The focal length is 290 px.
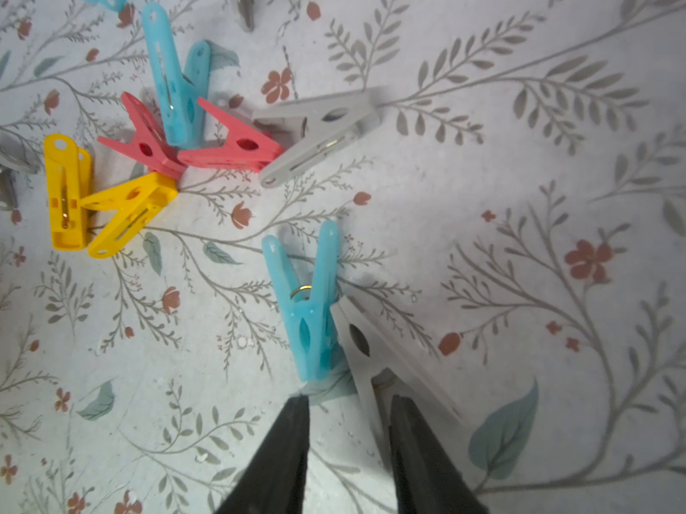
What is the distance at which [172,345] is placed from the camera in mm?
141

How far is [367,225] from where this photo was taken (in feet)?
0.38

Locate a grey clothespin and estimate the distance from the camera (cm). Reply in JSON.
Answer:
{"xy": [363, 351], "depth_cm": 10.9}

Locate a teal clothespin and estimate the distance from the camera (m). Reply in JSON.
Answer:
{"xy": [305, 306], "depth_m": 0.113}

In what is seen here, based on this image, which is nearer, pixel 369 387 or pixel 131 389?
pixel 369 387

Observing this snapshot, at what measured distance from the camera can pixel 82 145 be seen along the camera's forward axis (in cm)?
17.9

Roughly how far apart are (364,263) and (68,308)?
17.5 cm

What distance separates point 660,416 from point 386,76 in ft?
0.47

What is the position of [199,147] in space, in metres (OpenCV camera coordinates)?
(-0.074, -0.053, 0.148)

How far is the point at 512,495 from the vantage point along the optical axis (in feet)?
0.30

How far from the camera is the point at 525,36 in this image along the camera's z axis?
10.5 cm

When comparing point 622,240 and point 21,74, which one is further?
point 21,74

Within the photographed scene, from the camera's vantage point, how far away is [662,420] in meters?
0.08

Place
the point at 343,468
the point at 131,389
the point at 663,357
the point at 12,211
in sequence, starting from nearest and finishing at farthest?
the point at 663,357 → the point at 343,468 → the point at 131,389 → the point at 12,211

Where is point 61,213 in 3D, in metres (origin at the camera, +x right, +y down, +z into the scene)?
(-0.148, -0.021, 0.154)

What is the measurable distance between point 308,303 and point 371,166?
5.8 centimetres

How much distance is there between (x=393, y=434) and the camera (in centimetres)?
9.3

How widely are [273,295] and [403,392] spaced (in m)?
0.06

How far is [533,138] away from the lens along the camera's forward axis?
10.0cm
